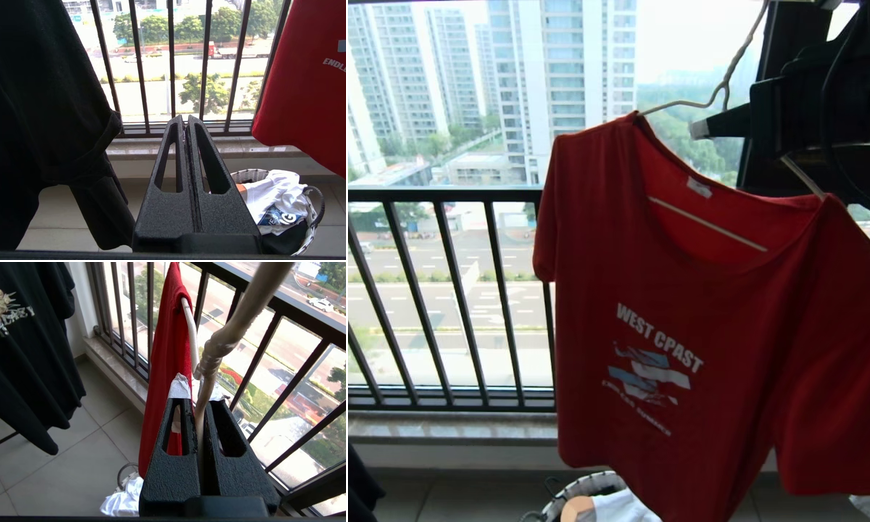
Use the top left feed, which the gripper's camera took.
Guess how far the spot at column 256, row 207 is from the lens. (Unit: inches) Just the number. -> 31.9
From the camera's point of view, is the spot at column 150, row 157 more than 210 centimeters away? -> no
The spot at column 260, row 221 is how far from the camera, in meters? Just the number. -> 0.777
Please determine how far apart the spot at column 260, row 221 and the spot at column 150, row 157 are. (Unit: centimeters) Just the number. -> 89.0
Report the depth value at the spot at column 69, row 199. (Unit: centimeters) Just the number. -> 128.5
